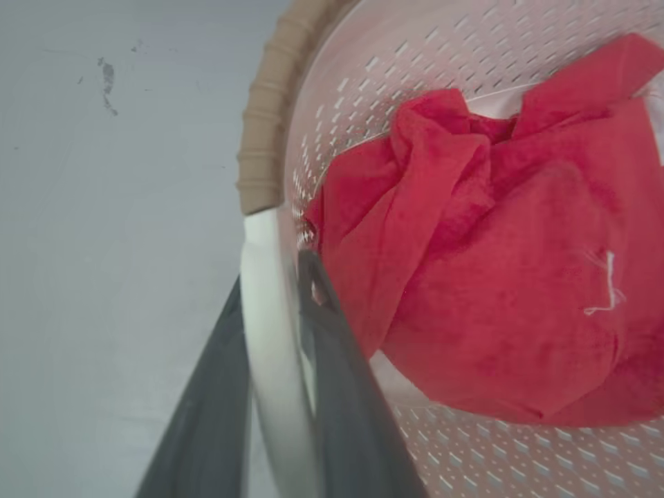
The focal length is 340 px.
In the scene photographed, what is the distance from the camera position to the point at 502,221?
201 millimetres

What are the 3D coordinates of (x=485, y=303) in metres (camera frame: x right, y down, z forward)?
(0.087, 0.031, 0.204)

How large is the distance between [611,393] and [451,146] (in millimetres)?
181

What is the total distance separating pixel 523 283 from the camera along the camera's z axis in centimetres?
20.3

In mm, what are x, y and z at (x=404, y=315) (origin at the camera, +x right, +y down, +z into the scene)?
(41, 38, 205)

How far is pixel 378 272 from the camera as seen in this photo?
0.591ft

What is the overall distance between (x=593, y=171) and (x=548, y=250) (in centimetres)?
6.1

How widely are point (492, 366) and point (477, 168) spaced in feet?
0.374

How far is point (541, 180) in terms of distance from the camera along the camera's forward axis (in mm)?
204

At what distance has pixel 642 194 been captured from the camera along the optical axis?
213 mm

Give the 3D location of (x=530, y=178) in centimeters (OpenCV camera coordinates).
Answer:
(11.5, -4.1, 20.8)

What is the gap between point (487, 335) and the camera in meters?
0.204

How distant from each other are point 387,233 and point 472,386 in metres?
0.103

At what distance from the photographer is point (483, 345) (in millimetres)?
204

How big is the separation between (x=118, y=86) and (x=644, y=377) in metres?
0.404

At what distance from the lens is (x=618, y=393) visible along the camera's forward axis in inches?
8.66

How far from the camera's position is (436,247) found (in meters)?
0.205

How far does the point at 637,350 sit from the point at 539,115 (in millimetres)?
161
